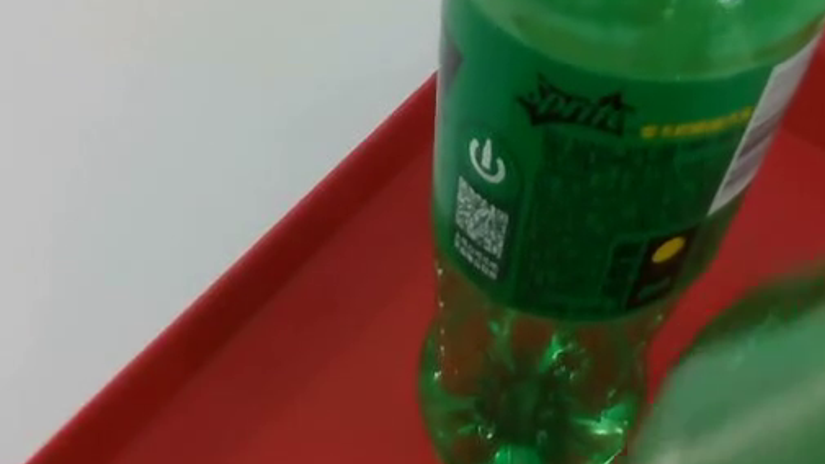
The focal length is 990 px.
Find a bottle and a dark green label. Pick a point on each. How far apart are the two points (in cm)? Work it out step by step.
Bottle: at (616, 90), depth ≈ 14.5 cm
Dark green label: at (580, 180), depth ≈ 15.9 cm
Gap in the image plane ≈ 1.0 cm
Depth gap = 15.9 - 14.5 = 1.4 cm
Straight-line distance = sqrt(gap in the image plane^2 + depth gap^2) = sqrt(1.0^2 + 1.4^2) = 1.7 cm
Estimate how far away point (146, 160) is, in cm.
33.6
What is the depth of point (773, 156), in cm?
34.7
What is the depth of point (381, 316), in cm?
30.4
